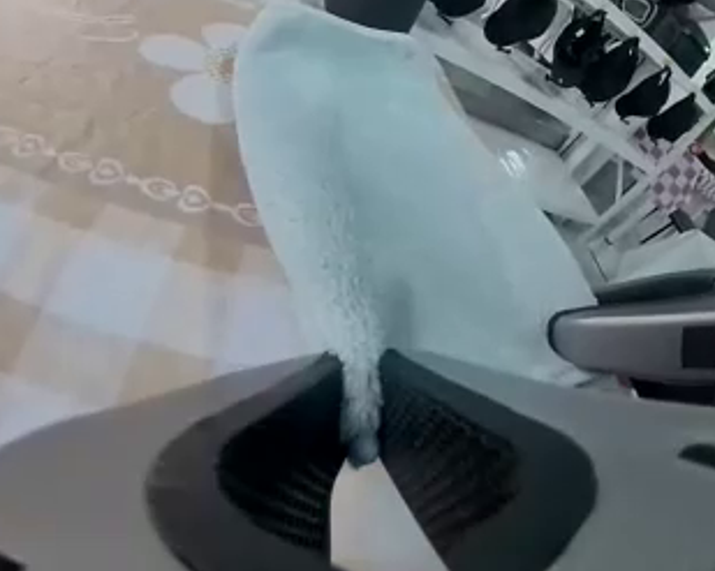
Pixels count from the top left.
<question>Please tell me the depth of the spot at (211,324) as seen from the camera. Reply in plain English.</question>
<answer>Looking through the camera, the spot at (211,324) is about 5.8 inches away.</answer>
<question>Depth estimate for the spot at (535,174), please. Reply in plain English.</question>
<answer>The camera is separated from the spot at (535,174) by 67.6 inches.</answer>
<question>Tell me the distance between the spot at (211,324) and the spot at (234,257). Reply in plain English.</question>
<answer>The distance separating the spot at (211,324) and the spot at (234,257) is roughly 1.4 inches.</answer>
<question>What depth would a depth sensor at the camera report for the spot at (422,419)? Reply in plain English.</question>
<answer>Seen from the camera, the spot at (422,419) lies at a depth of 3.7 inches.</answer>
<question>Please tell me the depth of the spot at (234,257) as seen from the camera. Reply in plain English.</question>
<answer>In camera coordinates, the spot at (234,257) has a depth of 6.6 inches.</answer>
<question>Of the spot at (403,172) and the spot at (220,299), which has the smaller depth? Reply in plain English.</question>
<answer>In the depth comparison of the spot at (403,172) and the spot at (220,299), the closer one is the spot at (220,299).</answer>
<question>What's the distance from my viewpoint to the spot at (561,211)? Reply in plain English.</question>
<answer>Seen from the camera, the spot at (561,211) lies at a depth of 65.5 inches.</answer>
